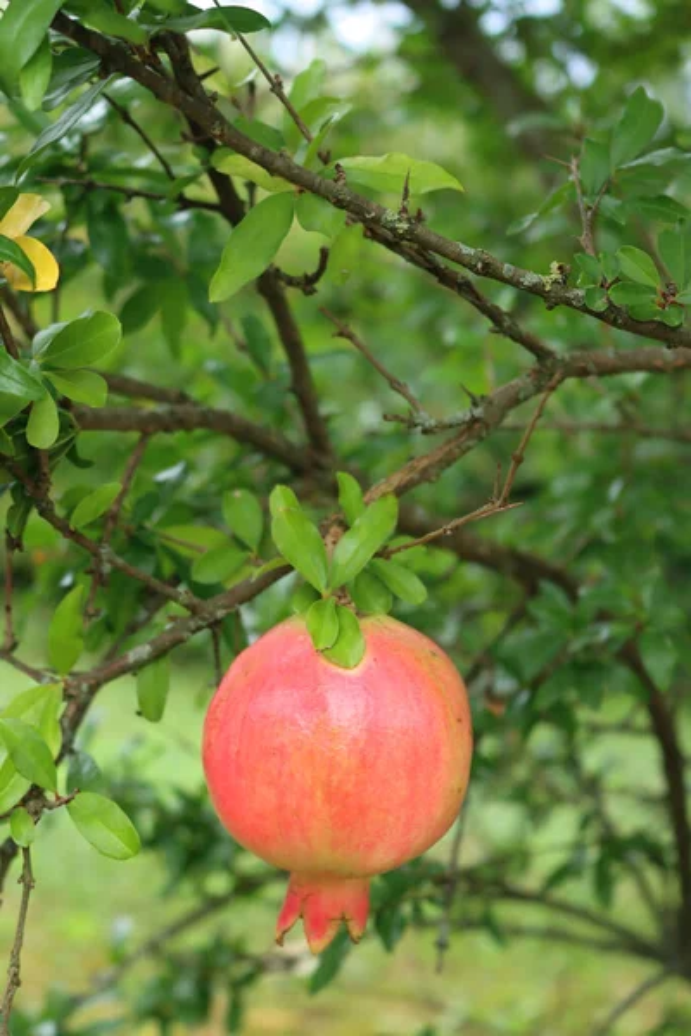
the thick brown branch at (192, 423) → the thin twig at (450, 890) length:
10.3 inches
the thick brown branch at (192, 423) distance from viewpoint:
30.9 inches
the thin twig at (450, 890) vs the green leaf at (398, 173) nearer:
the green leaf
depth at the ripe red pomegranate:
22.9 inches
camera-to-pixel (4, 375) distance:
23.1 inches
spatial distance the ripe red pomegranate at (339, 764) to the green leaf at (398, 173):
8.1 inches
